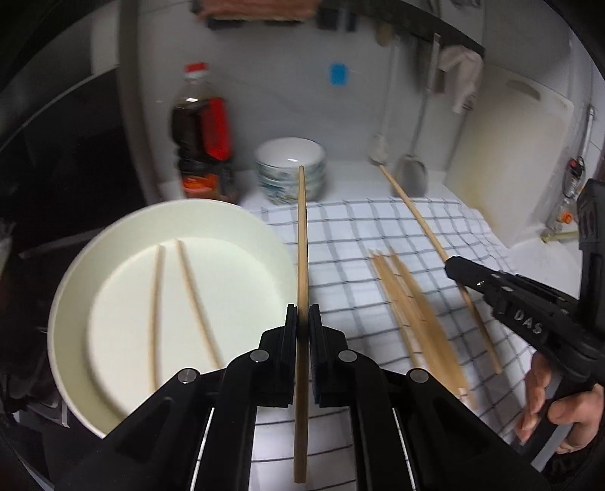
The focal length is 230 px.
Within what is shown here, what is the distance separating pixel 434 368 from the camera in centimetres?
21.2

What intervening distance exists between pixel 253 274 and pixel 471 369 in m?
0.306

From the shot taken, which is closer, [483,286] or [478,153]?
[483,286]

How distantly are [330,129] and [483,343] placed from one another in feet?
1.511

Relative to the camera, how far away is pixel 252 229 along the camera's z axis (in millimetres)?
264

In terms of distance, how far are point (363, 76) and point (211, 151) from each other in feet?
1.039

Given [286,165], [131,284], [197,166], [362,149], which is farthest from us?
[362,149]

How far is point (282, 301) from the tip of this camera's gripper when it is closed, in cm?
11.7

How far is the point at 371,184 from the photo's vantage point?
1.655 ft

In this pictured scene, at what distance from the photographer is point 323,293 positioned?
0.286 meters

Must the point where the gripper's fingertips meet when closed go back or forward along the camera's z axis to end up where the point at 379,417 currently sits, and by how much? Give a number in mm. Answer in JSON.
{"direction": "back", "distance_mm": 83}

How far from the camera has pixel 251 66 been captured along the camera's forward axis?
29.5 centimetres

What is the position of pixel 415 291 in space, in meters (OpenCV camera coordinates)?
(0.155, 0.053, 0.292)

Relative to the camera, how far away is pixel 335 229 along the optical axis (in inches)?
14.31

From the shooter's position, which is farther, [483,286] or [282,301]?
[282,301]

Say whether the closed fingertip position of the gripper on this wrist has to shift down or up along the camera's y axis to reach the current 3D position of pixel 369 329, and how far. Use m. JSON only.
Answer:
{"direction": "down", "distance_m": 0.056}

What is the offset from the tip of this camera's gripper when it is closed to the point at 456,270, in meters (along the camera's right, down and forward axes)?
(0.123, -0.021, 0.026)

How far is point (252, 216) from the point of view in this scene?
0.254 meters

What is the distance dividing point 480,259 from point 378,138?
32.4cm

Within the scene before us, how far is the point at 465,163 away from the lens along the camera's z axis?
18.25 inches

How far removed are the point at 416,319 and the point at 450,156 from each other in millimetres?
503

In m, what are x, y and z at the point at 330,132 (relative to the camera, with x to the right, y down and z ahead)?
(0.056, -0.243, 0.421)

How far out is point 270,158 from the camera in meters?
0.360

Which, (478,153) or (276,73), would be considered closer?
(276,73)

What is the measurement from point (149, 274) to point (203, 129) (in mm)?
217

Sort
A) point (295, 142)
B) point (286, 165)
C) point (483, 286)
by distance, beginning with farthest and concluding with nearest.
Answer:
point (295, 142) → point (286, 165) → point (483, 286)

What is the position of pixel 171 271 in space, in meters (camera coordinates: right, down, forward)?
(-0.166, 0.024, 0.260)
